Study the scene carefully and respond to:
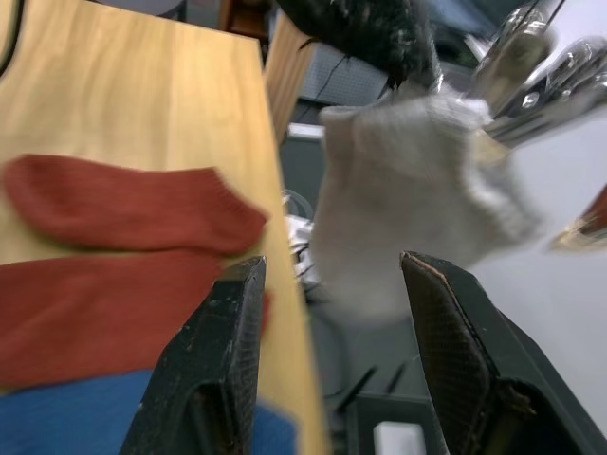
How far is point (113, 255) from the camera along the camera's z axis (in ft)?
0.90

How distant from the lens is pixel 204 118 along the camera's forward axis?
0.41 metres

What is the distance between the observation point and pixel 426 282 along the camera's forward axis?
8.5 centimetres

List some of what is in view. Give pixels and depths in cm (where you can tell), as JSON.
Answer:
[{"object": "red socks", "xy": [123, 213], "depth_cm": 29.3}, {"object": "hanging grey sock", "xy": [398, 208]}]

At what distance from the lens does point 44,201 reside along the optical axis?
0.27 metres

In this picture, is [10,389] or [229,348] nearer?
[229,348]

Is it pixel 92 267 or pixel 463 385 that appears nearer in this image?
pixel 463 385

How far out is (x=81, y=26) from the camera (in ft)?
1.45

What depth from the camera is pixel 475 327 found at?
2.55 inches

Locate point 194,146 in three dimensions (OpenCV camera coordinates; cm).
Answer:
(-11.0, -7.7, 37.5)

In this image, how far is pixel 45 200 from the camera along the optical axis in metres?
0.27

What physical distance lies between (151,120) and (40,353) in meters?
0.25

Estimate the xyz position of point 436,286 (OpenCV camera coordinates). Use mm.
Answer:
(28, 14, 79)

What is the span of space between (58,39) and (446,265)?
1.632 feet

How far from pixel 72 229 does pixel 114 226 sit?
0.093 ft

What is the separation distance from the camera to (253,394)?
77 millimetres

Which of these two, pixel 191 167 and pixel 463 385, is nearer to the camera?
pixel 463 385

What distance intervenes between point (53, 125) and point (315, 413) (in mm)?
332
